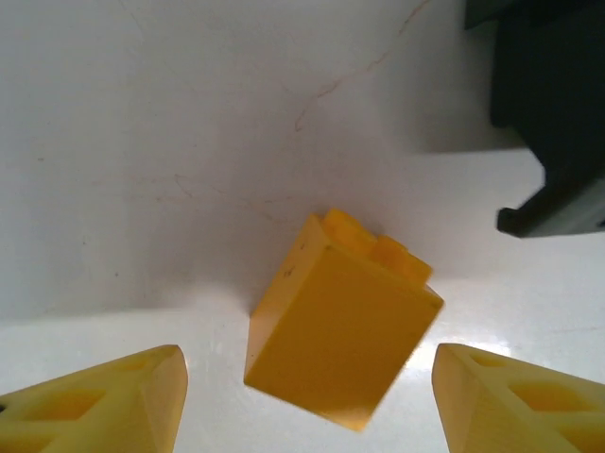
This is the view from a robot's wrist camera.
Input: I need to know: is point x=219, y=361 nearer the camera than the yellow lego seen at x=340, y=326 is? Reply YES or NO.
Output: NO
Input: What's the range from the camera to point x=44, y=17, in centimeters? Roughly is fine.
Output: That's 9cm.
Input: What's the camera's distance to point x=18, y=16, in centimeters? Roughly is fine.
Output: About 9cm.
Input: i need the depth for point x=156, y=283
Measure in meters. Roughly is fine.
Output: I'd estimate 0.11m.
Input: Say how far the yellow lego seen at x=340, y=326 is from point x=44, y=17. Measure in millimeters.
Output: 103mm
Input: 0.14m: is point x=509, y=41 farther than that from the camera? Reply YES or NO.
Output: NO
